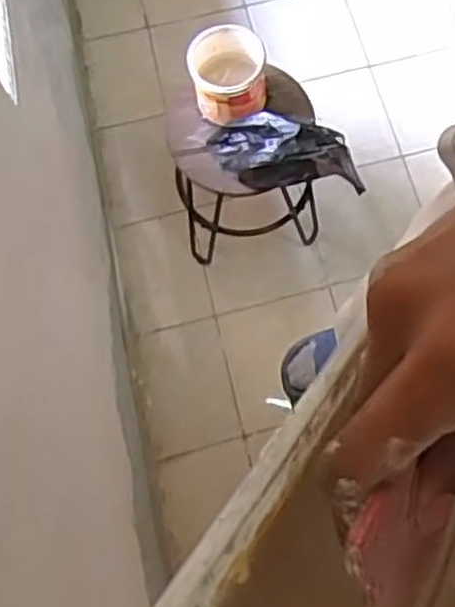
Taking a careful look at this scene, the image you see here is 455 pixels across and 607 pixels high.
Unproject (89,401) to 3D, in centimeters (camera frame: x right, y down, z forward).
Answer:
(-26.8, 18.3, 165.6)

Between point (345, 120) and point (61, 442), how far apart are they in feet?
3.686

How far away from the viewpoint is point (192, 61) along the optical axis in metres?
1.571

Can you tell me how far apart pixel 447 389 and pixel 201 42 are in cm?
144.2

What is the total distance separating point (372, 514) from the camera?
0.719 ft

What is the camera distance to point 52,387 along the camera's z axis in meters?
1.572

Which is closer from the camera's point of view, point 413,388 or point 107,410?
point 413,388

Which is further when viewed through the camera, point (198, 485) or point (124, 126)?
point (124, 126)

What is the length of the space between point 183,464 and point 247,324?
0.356 m

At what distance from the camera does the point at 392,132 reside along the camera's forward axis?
2.108 meters

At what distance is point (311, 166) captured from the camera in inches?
61.77

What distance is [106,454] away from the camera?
1646mm

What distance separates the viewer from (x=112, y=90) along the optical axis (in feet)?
7.224

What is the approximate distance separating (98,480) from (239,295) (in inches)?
24.91

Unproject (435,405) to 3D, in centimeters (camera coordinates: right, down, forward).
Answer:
(5.4, 2.6, 21.2)

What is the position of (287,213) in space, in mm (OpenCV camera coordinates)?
(140, -211, 1850)

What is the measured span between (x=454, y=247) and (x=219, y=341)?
71.11 inches

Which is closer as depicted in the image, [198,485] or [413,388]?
[413,388]

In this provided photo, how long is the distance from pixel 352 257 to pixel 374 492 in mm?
1838

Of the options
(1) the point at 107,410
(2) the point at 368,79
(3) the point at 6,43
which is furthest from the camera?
(2) the point at 368,79

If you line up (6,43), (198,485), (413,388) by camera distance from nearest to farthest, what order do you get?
1. (413,388)
2. (6,43)
3. (198,485)

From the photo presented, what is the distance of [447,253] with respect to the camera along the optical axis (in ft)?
0.732

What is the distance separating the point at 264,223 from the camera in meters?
1.870
